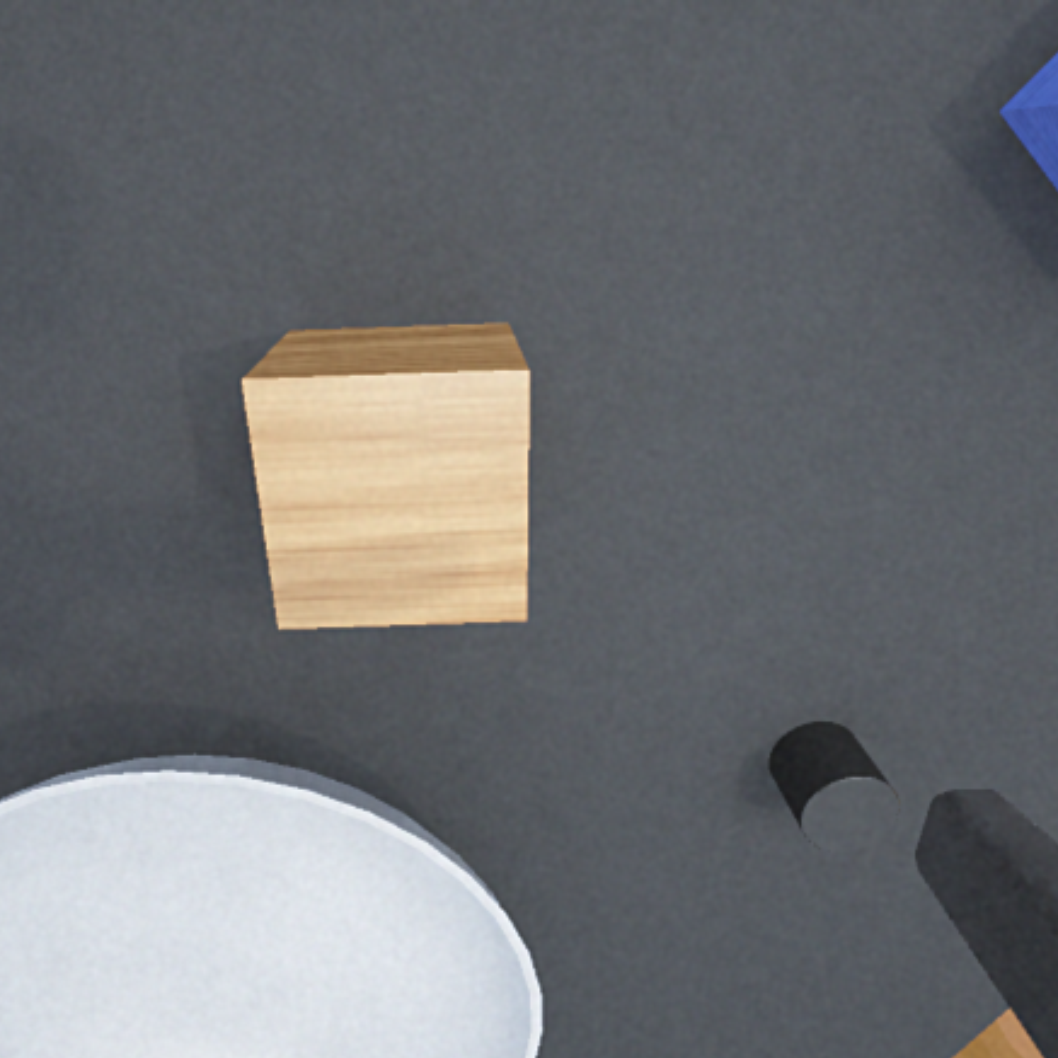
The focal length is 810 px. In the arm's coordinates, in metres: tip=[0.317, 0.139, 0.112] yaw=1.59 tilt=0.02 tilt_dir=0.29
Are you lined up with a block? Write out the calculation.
Block: at (393, 475)
Going straight down, the gripper lands at: (396, 486)
Gap right in the image: about 0.000 m
Gap up in the image: about 0.002 m
Image right, in the arm's axes = (cos(yaw), sin(yaw)) = (cos(1.59), sin(1.59)) = (-0.019, 1.000)
Image up, in the arm's axes = (-sin(yaw), cos(yaw)) = (-1.000, -0.019)
Move = gap right * image right + gap up * image up = 0.000 * (-0.019, 1.000) + 0.002 * (-1.000, -0.019) = (-0.002, 0.000) m
Target = tip + move = (0.317, 0.139) + (-0.002, 0.000) = (0.315, 0.139) m
Distance to move = sqrt((-0.002)^2 + 0.000^2) = 0.002 m
Lined up (within 0.02 m)? 0.002 < 0.02, so yes
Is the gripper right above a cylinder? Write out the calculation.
Cylinder: at (834, 788)
Going straight down, the gripper lands at: (396, 486)
Gap right in the image: about 0.117 m
Gap up in the image: about -0.099 m
Image right, in the arm's axes = (cos(yaw), sin(yaw)) = (cos(1.59), sin(1.59)) = (-0.019, 1.000)
Image up, in the arm's axes = (-sin(yaw), cos(yaw)) = (-1.000, -0.019)
Move = gap right * image right + gap up * image up = 0.117 * (-0.019, 1.000) + (-0.099) * (-1.000, -0.019) = (0.097, 0.119) m
Target = tip + move = (0.317, 0.139) + (0.097, 0.119) = (0.414, 0.258) m
Distance to move = sqrt(0.097^2 + 0.119^2) = 0.154 m
Lined up (within 0.02 m)? 0.154 >= 0.02, so no
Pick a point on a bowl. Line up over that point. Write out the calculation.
Bowl: at (204, 972)
Going straight down, the gripper lands at: (396, 486)
Gap right in the image: about -0.077 m
Gap up in the image: about -0.201 m
Image right, in the arm's axes = (cos(yaw), sin(yaw)) = (cos(1.59), sin(1.59)) = (-0.019, 1.000)
Image up, in the arm's axes = (-sin(yaw), cos(yaw)) = (-1.000, -0.019)
Move = gap right * image right + gap up * image up = -0.077 * (-0.019, 1.000) + (-0.201) * (-1.000, -0.019) = (0.202, -0.073) m
Target = tip + move = (0.317, 0.139) + (0.202, -0.073) = (0.519, 0.066) m
Distance to move = sqrt(0.202^2 + (-0.073)^2) = 0.215 m
Lined up before the move (within 0.02 m)? 0.215 >= 0.02, so no
